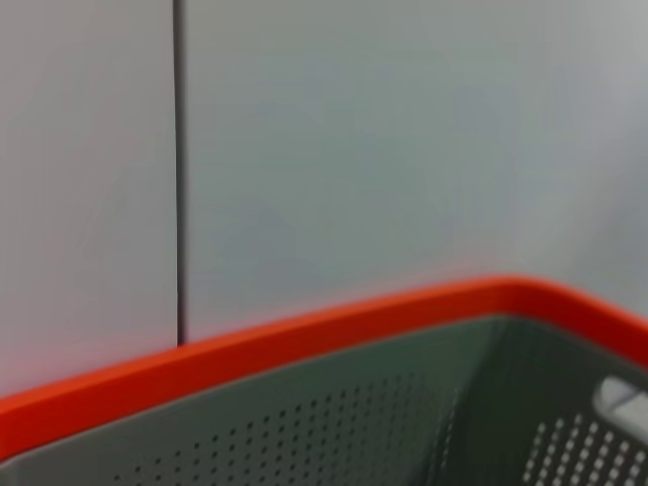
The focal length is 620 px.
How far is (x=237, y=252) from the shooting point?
0.961 feet

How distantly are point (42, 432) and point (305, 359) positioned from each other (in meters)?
0.132

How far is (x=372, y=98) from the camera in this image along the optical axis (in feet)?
0.987

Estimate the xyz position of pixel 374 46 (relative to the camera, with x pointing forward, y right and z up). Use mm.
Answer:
(289, 26, 94)

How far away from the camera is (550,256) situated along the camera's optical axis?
17.67 inches

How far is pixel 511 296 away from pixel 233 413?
0.195 metres

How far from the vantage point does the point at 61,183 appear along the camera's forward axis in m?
0.235

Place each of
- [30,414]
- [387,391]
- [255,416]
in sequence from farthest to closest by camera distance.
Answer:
1. [387,391]
2. [255,416]
3. [30,414]

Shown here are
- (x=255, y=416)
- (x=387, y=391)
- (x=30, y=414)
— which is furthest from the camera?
(x=387, y=391)

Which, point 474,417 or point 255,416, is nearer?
point 255,416

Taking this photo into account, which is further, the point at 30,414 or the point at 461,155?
the point at 461,155

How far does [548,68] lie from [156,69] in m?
0.239

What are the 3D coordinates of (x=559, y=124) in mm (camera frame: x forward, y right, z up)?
(395, 153, 79)

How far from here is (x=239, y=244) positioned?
0.291 metres

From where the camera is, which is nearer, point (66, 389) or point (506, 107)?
point (66, 389)

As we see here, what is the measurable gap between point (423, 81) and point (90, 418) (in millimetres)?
226

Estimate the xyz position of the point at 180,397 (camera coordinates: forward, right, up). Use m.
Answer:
(0.299, -0.066, -0.072)

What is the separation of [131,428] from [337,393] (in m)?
0.120

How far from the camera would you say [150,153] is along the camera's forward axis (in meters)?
0.250

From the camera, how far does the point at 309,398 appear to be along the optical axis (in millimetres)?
347

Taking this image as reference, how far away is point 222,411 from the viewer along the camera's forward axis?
31.6cm

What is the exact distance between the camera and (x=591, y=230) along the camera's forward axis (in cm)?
46.8

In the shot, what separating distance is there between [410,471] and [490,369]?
3.49 inches
